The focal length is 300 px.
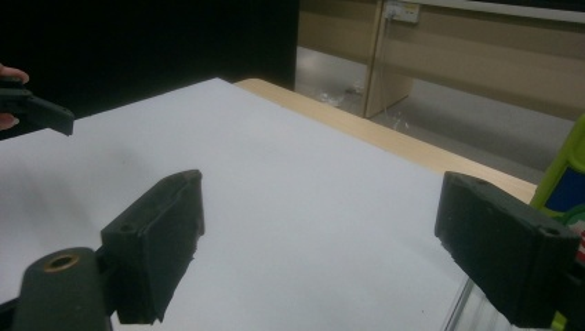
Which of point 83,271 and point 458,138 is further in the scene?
point 458,138

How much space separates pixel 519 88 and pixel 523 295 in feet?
5.149

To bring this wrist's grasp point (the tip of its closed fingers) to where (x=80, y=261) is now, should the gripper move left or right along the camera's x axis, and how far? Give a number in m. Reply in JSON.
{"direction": "left", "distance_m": 0.051}

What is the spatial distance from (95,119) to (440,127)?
5.824 ft

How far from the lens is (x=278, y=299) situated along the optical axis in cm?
23.8

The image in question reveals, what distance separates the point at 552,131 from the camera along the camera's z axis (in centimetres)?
173.0

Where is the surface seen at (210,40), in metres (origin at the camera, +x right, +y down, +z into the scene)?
(-0.358, -0.546, 1.307)

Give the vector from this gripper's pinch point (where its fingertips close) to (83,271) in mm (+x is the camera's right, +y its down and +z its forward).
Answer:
(-48, 13, -56)

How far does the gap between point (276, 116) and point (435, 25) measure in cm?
125.8

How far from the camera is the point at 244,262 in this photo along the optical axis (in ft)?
0.874

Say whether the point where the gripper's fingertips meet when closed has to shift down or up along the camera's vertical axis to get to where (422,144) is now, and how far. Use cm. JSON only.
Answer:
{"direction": "up", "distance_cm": 4.0}

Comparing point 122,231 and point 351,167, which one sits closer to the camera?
point 122,231

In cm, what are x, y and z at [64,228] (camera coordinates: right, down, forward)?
(-22.5, 6.2, 29.3)

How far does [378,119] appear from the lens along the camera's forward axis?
183.4 cm

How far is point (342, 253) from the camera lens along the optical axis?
0.276 meters

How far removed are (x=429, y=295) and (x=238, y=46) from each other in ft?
4.768

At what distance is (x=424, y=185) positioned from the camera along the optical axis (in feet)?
1.173

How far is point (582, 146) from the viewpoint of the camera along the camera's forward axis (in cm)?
18.1

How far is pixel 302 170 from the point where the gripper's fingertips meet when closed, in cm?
26.6

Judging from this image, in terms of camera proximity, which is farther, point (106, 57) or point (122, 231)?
point (106, 57)

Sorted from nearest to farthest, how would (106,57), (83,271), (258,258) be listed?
(83,271) → (258,258) → (106,57)

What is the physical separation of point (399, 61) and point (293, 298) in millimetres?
1590

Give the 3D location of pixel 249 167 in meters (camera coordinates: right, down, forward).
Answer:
(-0.055, 0.003, 0.382)

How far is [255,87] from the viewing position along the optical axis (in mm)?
631

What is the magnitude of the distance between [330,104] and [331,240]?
1784 mm

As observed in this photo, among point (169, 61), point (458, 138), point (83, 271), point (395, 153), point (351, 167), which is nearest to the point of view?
point (83, 271)

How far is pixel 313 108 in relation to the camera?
557mm
